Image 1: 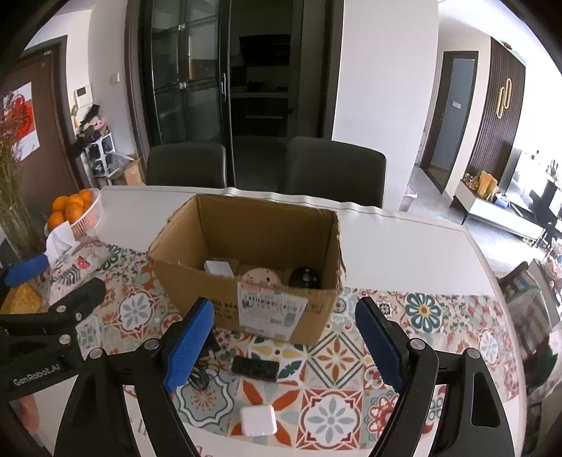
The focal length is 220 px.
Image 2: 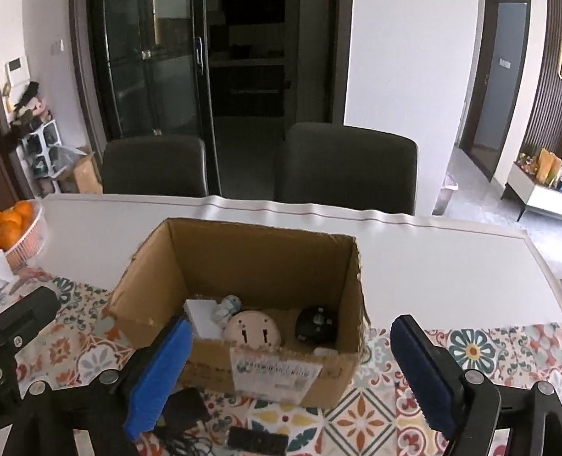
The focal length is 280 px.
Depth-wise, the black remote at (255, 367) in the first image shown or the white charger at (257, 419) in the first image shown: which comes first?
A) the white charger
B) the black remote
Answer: A
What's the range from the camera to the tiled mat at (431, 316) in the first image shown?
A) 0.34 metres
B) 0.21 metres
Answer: A
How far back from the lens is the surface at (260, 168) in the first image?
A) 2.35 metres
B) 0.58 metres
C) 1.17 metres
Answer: A
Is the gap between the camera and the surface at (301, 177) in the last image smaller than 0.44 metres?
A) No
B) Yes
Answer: A
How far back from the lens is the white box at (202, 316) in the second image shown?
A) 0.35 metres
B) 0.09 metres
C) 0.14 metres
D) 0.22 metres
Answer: A
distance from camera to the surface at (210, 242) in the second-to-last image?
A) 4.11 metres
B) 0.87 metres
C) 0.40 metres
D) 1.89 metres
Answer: C
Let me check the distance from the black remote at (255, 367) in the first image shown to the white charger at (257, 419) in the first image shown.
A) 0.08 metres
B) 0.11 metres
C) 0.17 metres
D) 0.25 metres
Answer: A
